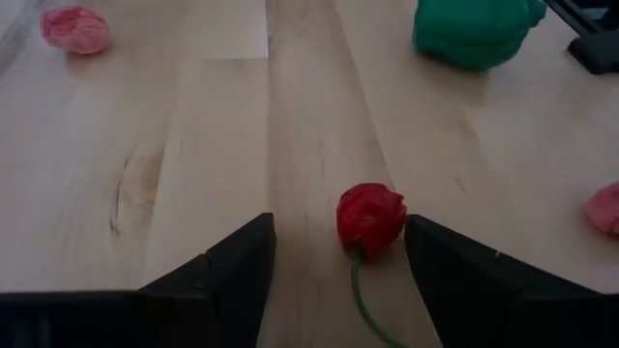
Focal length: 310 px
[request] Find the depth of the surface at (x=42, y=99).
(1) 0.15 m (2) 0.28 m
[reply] 1
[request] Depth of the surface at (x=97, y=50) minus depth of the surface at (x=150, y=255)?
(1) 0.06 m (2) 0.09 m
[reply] 1
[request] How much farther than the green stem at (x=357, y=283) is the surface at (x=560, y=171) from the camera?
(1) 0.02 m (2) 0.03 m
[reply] 2
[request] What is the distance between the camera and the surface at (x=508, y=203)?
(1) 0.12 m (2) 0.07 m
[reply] 1
